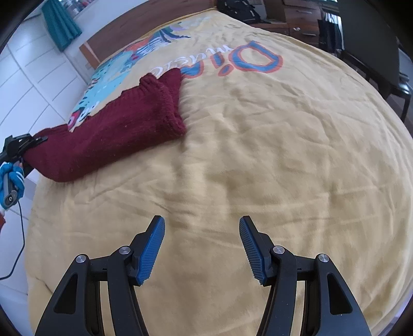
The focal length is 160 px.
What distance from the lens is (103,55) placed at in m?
1.12

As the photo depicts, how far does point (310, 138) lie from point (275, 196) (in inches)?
3.23

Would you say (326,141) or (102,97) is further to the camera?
(102,97)

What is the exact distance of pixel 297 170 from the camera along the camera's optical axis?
5.59 inches

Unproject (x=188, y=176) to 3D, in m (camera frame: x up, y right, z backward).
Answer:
(-0.001, -0.017, -0.177)

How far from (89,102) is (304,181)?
885 mm

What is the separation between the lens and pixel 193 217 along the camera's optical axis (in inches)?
6.14

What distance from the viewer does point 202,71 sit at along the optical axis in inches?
11.78

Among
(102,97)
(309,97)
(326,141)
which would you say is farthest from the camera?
(102,97)

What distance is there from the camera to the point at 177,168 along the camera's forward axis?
188 mm

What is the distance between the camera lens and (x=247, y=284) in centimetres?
11.2

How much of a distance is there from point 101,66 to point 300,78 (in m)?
1.68

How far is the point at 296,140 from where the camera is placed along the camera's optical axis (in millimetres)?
155

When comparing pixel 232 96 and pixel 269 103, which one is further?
pixel 232 96

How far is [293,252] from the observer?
0.11 meters

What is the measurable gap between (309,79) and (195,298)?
1.164ft

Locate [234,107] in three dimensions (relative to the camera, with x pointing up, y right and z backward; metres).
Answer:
(0.096, 0.044, -0.208)
